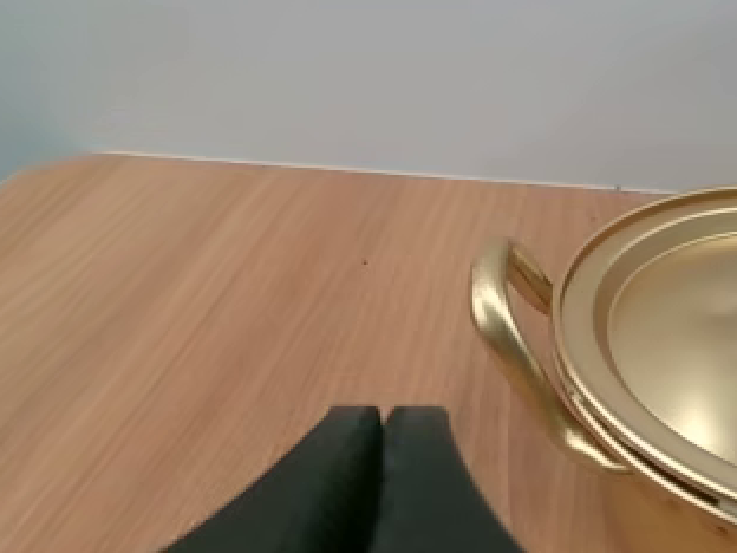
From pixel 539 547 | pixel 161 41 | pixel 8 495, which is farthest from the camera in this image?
pixel 161 41

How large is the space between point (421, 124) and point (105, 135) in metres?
0.194

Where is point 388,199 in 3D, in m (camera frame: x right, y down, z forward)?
(0.012, -0.042, 0.494)

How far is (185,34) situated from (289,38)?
5.9cm

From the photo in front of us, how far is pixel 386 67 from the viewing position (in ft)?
1.594

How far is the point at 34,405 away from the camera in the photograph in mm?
369

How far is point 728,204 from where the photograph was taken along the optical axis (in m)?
0.317

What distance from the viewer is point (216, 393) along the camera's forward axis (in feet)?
1.200

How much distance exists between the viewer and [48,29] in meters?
0.530

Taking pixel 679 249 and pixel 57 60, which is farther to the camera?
pixel 57 60

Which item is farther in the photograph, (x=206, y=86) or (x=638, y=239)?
(x=206, y=86)

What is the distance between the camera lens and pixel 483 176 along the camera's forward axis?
0.506 m

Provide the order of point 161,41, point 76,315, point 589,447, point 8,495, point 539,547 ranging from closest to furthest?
point 589,447, point 539,547, point 8,495, point 76,315, point 161,41

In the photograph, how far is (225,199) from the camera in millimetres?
505

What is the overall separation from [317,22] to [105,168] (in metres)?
0.156

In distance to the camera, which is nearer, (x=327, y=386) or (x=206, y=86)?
(x=327, y=386)

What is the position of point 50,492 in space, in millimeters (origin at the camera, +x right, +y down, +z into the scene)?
(-105, 72, 328)

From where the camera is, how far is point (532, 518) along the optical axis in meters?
0.298

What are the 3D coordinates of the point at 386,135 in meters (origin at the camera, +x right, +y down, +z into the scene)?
(0.011, -0.078, 0.510)

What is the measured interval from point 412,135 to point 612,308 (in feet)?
0.809

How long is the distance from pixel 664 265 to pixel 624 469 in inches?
3.59

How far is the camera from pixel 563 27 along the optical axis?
447mm

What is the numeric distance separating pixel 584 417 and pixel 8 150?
46.0cm
